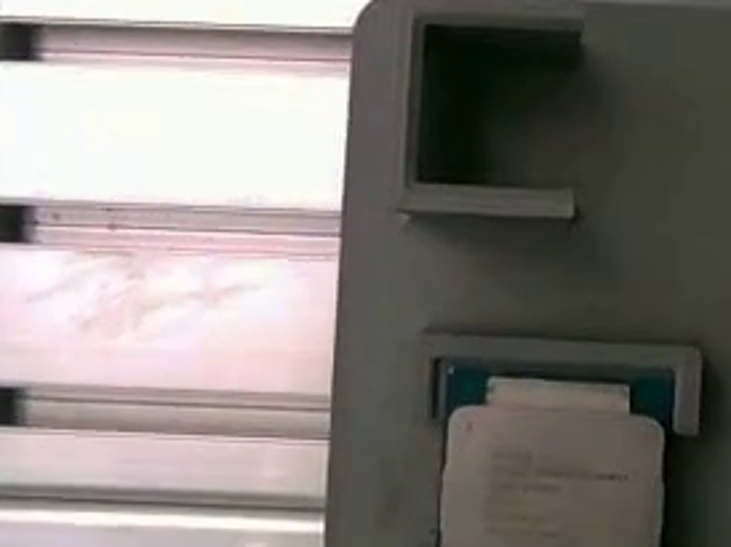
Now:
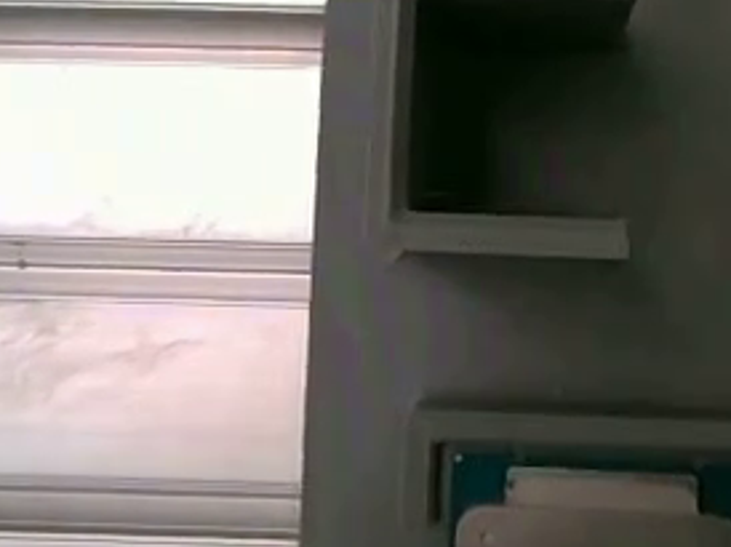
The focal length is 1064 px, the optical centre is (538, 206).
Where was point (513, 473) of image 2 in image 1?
[492, 382]
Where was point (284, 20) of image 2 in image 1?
[321, 38]
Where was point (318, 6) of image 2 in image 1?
[348, 28]
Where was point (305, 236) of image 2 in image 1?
[336, 205]
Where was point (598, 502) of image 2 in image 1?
[556, 402]
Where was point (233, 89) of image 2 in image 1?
[282, 91]
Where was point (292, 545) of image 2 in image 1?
[322, 442]
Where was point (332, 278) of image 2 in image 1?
[357, 237]
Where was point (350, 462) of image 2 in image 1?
[370, 377]
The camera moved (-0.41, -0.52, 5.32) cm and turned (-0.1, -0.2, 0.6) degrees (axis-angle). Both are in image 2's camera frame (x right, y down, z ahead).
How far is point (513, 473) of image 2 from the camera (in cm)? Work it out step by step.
Match in image 1: (492, 382)
Lens distortion: small
Without the rotation = (492, 382) rotated by (0.1, 0.2, -0.6) degrees = (498, 381)
Parallax in y = 381 - 473 = -92 px
Pixels from centre = 381 - 206 = 175 px
Depth = (focal length · move down - pixels from centre · move ahead) / parallax = (1064 · (-0.52) - 175 · 5.32) / (-92) = (-553.28 - 931) / (-92) = -1484.28 / (-92) = 16.1 cm
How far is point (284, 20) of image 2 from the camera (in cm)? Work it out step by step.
Match in image 1: (321, 38)
Lens distortion: small
Without the rotation = (321, 38) rotated by (0.1, 0.2, -0.6) degrees = (323, 38)
Parallax in x = 323 - 284 = 39 px
Pixels from centre = 323 - 538 = -215 px
Depth = (focal length · move right - pixels from centre · move ahead) / parallax = (1064 · (-0.41) - (-215) · 5.32) / 39 = (-436.24 - (-1143.8)) / 39 = 707.56 / 39 = 18.1 cm
